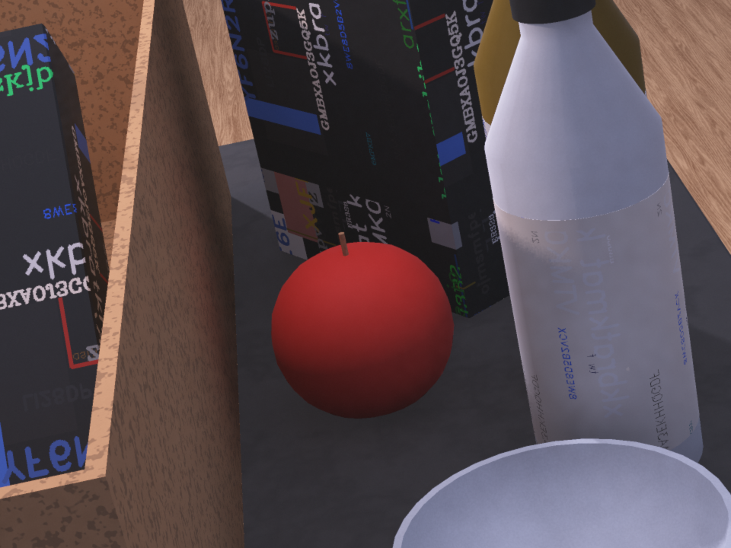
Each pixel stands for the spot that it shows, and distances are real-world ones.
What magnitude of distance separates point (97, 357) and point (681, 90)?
2.70 m

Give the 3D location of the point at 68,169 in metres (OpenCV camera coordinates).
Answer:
(-0.112, -0.040, 0.637)

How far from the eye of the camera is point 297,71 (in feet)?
2.74

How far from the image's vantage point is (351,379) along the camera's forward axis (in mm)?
704

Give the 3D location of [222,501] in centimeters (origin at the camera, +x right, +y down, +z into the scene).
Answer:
(-5.3, 8.5, 62.8)

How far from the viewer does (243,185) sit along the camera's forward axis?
1.03 meters

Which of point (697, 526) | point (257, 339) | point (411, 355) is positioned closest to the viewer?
point (697, 526)

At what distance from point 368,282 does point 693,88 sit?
259.4 centimetres

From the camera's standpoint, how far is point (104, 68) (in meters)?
0.97

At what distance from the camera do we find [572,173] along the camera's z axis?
0.59m

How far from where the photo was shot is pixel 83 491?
0.40 meters

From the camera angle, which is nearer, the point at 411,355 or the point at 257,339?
the point at 411,355

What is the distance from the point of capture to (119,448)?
16.76 inches

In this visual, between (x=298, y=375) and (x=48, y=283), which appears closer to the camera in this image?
(x=48, y=283)

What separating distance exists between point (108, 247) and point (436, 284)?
0.30 meters

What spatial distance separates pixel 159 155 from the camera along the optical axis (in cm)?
66.6

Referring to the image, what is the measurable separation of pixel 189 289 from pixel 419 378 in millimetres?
109

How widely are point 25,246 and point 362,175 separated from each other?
0.24 metres

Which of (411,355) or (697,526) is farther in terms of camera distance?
(411,355)

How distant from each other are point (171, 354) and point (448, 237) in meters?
0.25

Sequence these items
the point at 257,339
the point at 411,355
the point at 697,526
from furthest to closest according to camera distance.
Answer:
the point at 257,339, the point at 411,355, the point at 697,526

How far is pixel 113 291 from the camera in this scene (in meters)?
0.49

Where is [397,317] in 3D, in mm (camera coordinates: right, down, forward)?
(13, 18, 702)
